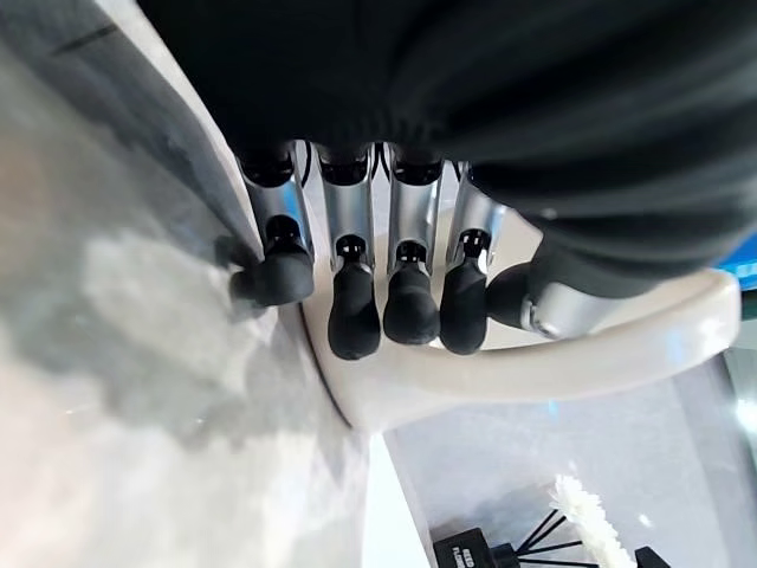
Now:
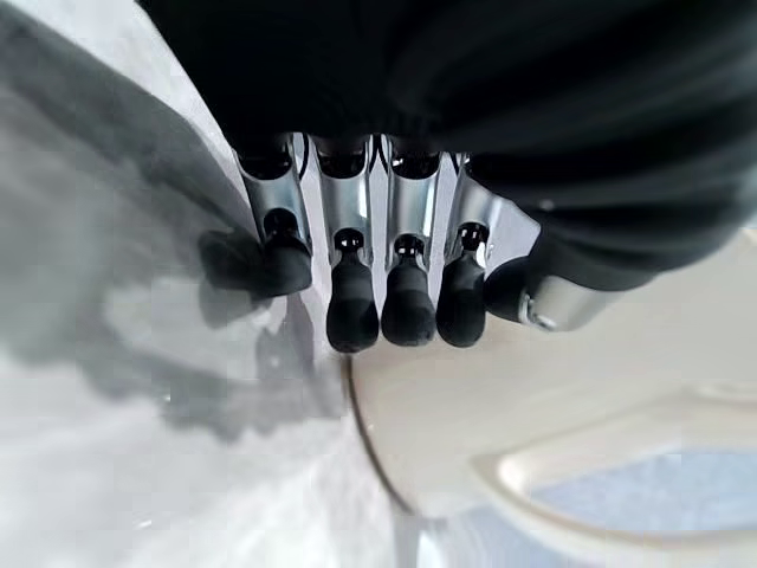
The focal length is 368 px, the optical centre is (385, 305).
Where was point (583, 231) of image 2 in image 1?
on the gripper
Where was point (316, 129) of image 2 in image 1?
on the gripper
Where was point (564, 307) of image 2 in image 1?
on the gripper
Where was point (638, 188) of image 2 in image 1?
on the gripper
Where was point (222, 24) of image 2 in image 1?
on the gripper
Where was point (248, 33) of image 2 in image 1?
on the gripper
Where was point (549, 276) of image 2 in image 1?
on the gripper
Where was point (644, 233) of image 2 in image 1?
on the gripper
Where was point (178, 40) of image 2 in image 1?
on the gripper
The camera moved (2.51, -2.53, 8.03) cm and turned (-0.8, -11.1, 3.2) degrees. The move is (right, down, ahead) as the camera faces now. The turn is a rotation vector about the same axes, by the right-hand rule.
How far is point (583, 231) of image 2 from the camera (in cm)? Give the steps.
In image 1: it moves with the camera, so can't triangulate
Estimated depth ≈ 7.2 cm
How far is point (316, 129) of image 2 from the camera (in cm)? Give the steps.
In image 1: it moves with the camera, so can't triangulate
Estimated depth ≈ 8.0 cm
